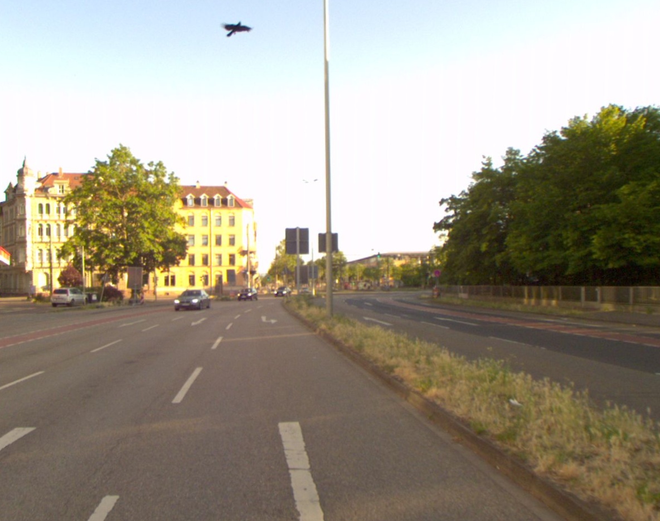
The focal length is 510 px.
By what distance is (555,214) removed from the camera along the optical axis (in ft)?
99.0

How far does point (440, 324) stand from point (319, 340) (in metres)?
7.62

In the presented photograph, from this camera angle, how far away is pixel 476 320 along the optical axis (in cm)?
2332

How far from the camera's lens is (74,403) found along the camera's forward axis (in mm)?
6865

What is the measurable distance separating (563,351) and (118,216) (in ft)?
179

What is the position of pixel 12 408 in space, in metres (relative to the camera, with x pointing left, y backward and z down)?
(4.57, -6.48, 2.12)

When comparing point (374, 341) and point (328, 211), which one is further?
point (328, 211)

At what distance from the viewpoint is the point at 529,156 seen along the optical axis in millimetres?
39275

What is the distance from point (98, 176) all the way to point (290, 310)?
29.8 m

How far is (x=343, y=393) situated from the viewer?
25.5 feet

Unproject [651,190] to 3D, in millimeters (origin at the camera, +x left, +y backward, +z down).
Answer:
(-14660, -27252, -3175)

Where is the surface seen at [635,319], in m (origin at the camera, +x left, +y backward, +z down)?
(-12.17, -23.36, 2.52)

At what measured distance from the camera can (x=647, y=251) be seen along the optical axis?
27.6m

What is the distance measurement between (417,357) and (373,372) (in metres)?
0.84

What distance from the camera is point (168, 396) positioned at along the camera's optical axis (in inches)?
290

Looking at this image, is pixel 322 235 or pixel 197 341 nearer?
pixel 197 341

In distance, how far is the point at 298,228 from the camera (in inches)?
2038

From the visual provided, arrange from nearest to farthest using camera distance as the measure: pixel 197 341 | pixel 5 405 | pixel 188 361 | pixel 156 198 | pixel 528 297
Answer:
pixel 5 405 → pixel 188 361 → pixel 197 341 → pixel 528 297 → pixel 156 198

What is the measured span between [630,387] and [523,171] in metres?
26.8

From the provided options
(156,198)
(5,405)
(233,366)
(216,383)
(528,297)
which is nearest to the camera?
(5,405)

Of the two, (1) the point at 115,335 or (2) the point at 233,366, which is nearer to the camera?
(2) the point at 233,366

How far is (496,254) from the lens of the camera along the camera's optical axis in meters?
36.0

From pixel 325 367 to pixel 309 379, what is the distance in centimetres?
131
